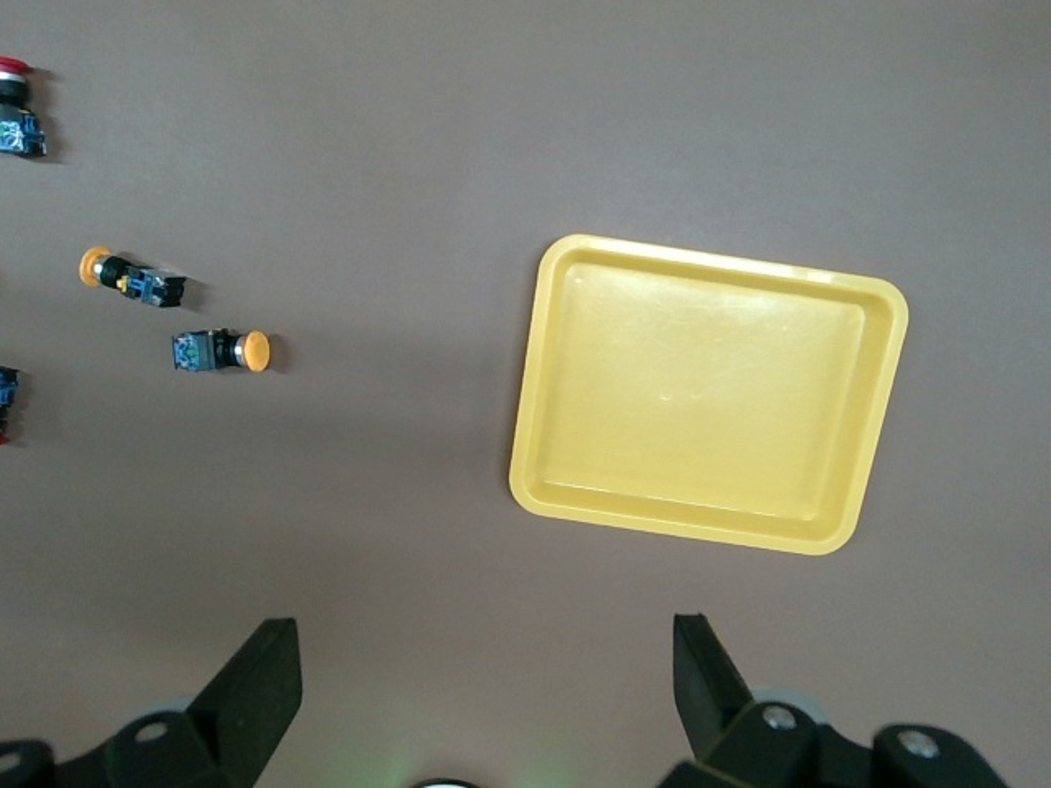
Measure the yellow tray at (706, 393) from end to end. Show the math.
True span: about 33.3 cm
Edge pixels: (526, 370), (880, 422)
Span in the image = sqrt((880 - 526)^2 + (422 - 370)^2) = 358 px
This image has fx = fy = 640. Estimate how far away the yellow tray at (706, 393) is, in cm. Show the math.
Distance = focal length * true span / span in the image = 640 * 33.3 / 358 = 59.5 cm
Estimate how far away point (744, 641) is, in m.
0.65
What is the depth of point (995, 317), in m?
0.58
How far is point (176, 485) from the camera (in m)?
0.65
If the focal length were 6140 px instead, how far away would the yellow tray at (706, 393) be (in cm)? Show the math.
Distance = focal length * true span / span in the image = 6140 * 33.3 / 358 = 571.1 cm
